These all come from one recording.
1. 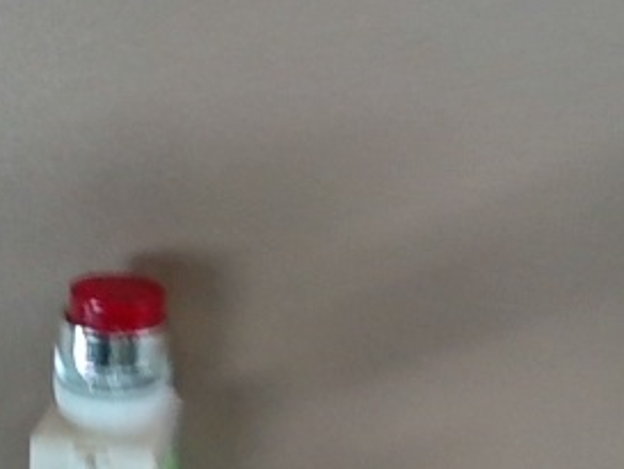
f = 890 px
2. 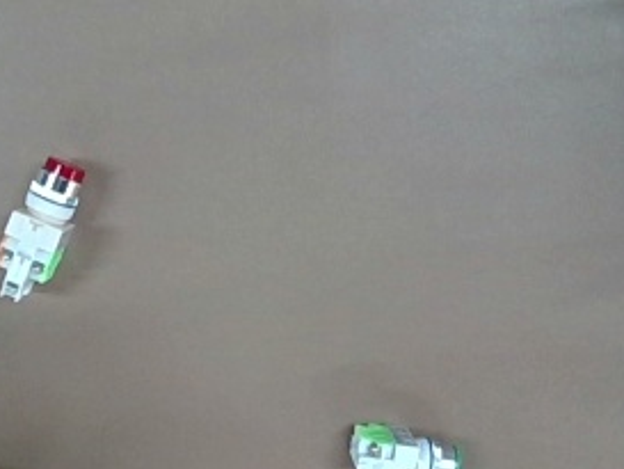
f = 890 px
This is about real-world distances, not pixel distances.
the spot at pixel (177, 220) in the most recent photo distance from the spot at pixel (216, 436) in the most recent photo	136mm
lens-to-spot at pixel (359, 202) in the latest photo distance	530mm
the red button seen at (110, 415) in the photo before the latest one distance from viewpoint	205mm
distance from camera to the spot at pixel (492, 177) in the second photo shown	534mm
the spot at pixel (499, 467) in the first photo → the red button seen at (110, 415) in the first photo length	106mm
